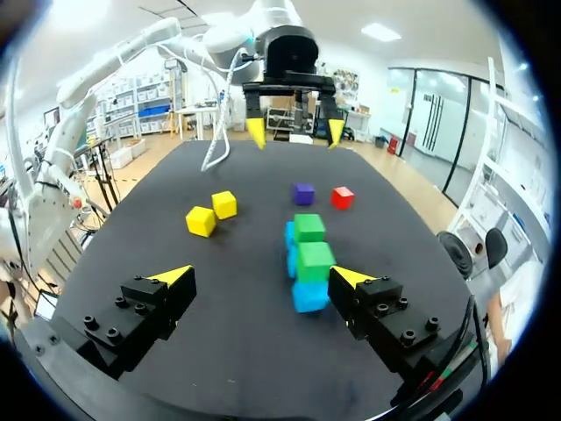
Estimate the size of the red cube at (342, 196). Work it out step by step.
Real size ≈ 4.4 cm
Edges: (342, 187), (342, 210)
Size in pixels = 210 - 187 = 23 px
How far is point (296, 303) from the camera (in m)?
0.176
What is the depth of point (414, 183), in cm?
237.9
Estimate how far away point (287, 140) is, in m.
3.043
